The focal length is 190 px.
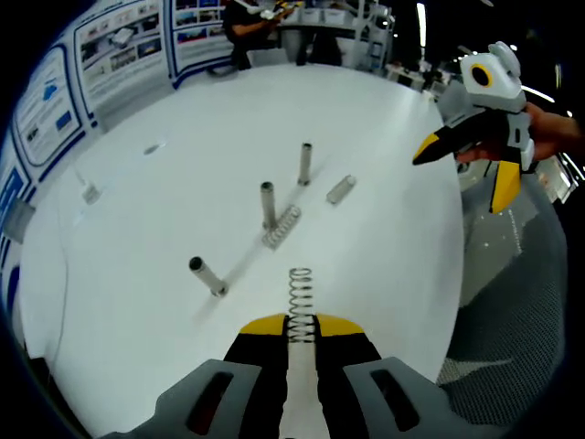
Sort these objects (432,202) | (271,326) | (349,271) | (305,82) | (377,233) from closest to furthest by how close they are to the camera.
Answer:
(271,326) < (349,271) < (377,233) < (432,202) < (305,82)

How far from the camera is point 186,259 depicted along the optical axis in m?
0.18

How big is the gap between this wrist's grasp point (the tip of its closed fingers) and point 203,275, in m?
0.07

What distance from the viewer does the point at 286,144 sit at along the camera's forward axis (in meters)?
0.31

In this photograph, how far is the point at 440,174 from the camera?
0.30 metres

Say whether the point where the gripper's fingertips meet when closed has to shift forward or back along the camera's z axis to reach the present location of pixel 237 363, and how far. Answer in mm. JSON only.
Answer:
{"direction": "back", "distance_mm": 60}

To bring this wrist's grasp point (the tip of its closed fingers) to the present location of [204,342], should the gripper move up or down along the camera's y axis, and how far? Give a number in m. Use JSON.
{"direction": "down", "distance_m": 0.046}

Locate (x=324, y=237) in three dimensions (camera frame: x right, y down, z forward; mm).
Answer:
(30, 14, 205)

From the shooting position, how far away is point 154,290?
155 millimetres

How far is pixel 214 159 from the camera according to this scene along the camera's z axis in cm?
28.3

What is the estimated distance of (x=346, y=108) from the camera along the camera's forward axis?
45.8cm

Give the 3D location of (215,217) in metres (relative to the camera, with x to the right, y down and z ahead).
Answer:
(-0.095, -0.008, 0.215)

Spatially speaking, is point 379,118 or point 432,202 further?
point 379,118

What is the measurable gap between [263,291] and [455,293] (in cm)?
22.2

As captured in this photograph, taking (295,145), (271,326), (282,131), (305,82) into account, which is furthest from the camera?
(305,82)

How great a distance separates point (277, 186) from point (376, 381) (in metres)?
0.23

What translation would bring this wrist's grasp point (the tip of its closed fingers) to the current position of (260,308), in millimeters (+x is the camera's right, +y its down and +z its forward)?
(-35, 16, 42)

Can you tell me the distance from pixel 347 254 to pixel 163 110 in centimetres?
76.1

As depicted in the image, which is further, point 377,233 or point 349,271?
point 377,233

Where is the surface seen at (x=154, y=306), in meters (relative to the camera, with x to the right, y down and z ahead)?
(-0.144, 0.084, 0.145)

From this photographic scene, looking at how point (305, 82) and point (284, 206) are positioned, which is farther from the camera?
point (305, 82)

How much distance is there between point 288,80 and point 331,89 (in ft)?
0.66

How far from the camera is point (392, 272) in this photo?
182mm

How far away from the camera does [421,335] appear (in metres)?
0.14

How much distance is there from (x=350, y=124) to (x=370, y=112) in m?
0.15

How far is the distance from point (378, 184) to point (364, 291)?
0.16 metres

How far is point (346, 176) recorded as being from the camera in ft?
0.81
